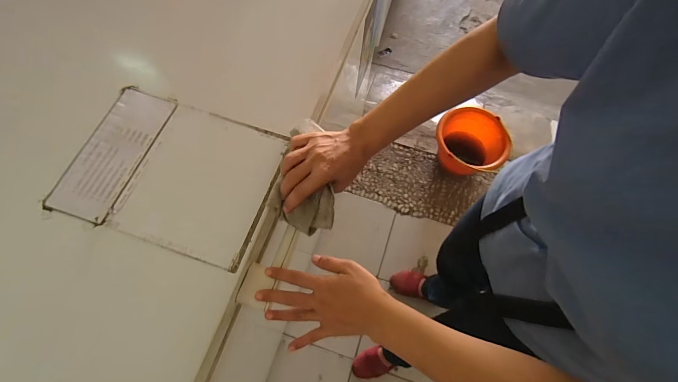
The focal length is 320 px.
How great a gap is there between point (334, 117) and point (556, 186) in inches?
48.62

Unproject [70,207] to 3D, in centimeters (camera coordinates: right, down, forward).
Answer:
(-37.9, 2.3, 45.2)

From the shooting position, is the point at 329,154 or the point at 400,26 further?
the point at 400,26

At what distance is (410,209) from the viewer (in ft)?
4.596

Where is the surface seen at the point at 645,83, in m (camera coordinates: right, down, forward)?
(0.214, -0.075, 0.224)

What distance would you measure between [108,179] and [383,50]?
1.733 metres

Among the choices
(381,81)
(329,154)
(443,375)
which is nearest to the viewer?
(443,375)

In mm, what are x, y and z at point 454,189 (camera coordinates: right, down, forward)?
(513, -5, 1419)

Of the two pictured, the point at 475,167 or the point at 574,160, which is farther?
the point at 475,167

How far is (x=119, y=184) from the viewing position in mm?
466

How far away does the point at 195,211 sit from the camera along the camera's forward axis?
0.612 m

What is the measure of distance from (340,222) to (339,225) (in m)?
0.012

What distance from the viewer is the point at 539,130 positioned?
5.533 ft

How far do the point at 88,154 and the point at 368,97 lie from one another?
1377 millimetres

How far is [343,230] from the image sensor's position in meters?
1.338

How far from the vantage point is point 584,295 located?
0.885ft

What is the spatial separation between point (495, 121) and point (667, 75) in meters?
1.231

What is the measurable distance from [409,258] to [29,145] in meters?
1.291

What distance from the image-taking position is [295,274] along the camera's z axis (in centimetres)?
43.6

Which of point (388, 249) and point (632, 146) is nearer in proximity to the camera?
point (632, 146)

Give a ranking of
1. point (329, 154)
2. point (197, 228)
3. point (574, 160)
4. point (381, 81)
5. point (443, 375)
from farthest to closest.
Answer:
point (381, 81) > point (197, 228) > point (329, 154) > point (443, 375) > point (574, 160)

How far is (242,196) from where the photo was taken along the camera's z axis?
2.180 feet

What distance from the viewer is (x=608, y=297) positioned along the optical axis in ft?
0.820
